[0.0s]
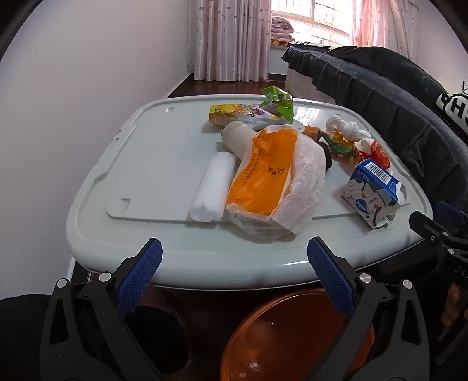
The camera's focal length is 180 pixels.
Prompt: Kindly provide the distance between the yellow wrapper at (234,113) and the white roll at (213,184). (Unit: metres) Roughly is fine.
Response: 0.16

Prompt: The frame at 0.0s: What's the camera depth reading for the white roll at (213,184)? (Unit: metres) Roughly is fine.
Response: 0.20

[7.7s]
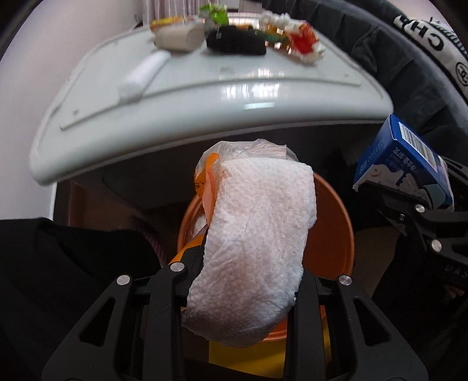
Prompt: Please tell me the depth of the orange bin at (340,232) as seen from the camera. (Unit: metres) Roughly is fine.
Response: 0.23

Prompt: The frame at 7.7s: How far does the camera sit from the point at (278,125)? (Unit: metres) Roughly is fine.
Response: 0.18

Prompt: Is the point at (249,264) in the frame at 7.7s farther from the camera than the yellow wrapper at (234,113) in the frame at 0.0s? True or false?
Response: false

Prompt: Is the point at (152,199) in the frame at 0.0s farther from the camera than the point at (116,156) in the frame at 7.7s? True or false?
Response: true

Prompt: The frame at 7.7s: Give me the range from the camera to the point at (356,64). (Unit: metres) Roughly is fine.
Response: 0.26

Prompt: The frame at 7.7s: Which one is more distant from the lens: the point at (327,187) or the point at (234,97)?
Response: point at (327,187)

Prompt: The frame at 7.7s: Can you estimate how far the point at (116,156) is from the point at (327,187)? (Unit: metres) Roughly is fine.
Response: 0.27

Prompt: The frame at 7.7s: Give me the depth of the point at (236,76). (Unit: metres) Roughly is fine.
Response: 0.19

